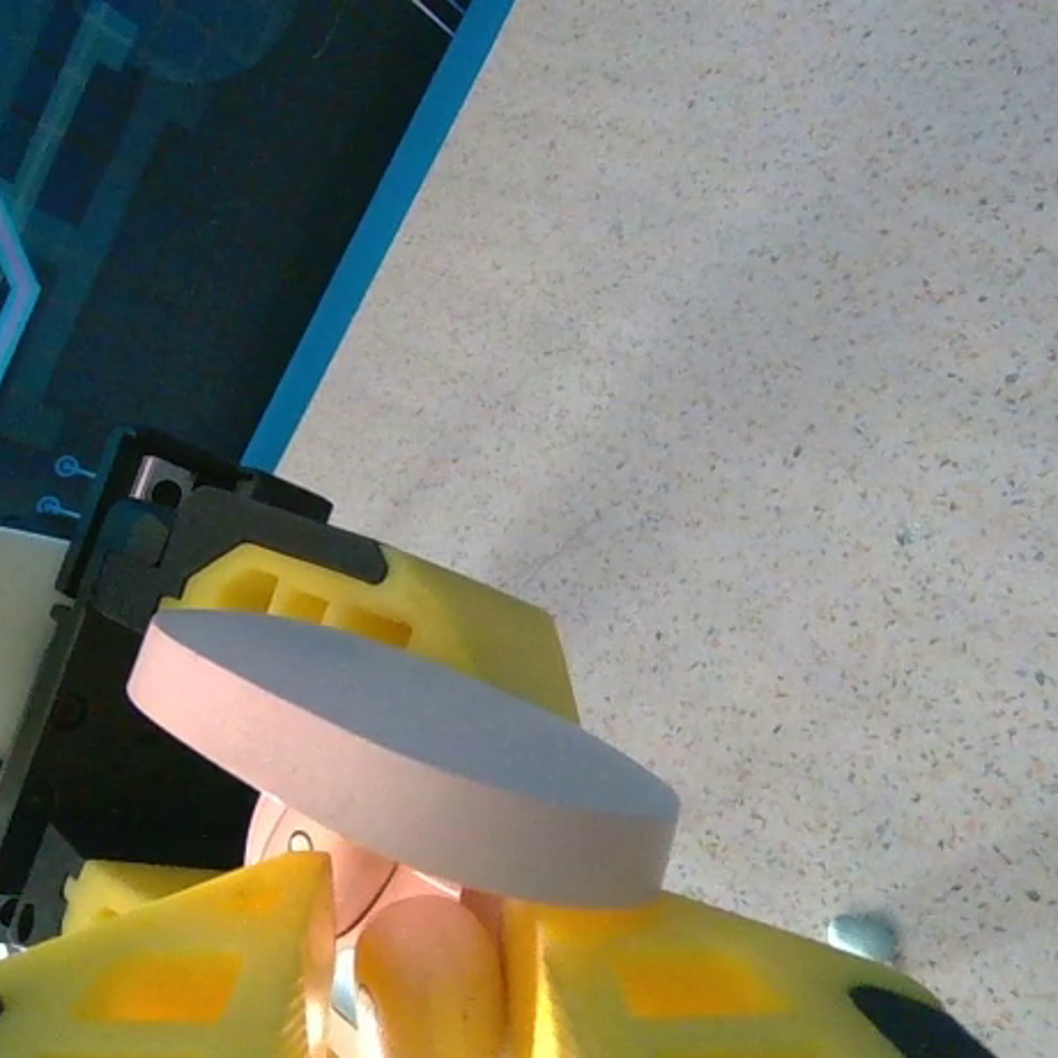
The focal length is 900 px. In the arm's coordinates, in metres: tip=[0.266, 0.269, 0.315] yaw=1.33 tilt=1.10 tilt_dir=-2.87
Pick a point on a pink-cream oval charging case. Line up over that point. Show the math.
Pink-cream oval charging case: pixel (431, 771)
Going straight down, the gripper lands at: (419, 895)
Offset right in the image ≈ 0.021 m
Offset up in the image ≈ 0.007 m
Image right, in the arm's axes = (cos(yaw), sin(yaw)) = (cos(1.33), sin(1.33)) = (0.238, 0.971)
Image up, in the arm's axes = (-sin(yaw), cos(yaw)) = (-0.971, 0.238)
Move = offset right · image right + offset up · image up = 0.021 · (0.238, 0.971) + 0.007 · (-0.971, 0.238) = (-0.002, 0.022) m
Goal = tip + move = (0.266, 0.269) + (-0.002, 0.022) = (0.264, 0.291) m
Length of the move = √((-0.002)² + 0.022²) = 0.022 m
Lined up before moving (within 0.02 m)? 0.022 ≥ 0.02, so no
